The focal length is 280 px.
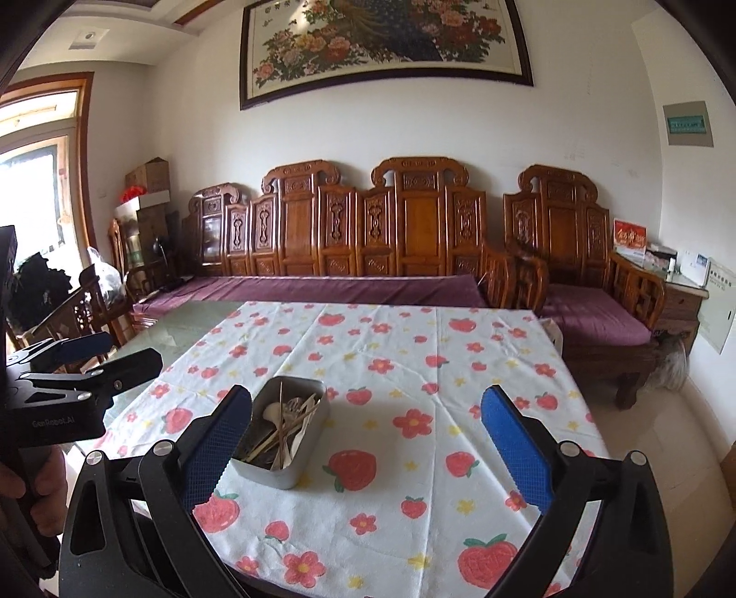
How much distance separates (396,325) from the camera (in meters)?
0.79

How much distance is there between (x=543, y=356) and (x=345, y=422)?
1.625ft

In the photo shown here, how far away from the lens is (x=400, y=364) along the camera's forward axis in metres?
0.63

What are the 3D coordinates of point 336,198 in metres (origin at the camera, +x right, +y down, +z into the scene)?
(-0.170, -0.631, 1.500)

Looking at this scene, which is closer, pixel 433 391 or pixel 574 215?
pixel 433 391

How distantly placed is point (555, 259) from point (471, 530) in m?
1.45

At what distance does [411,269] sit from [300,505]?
1.30 meters

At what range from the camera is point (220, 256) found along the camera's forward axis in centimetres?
176.1

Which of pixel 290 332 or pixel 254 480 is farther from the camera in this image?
pixel 290 332

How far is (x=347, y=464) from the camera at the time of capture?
395 millimetres

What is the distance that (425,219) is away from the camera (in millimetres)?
1416

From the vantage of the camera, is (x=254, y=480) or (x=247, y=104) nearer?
(x=254, y=480)

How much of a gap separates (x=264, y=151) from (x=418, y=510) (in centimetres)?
190.4

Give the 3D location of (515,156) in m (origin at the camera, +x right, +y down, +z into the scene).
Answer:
(0.815, -0.841, 1.221)

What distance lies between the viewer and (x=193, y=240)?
1.79 meters

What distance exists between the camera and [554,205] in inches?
47.79

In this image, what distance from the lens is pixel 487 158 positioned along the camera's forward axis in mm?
1271
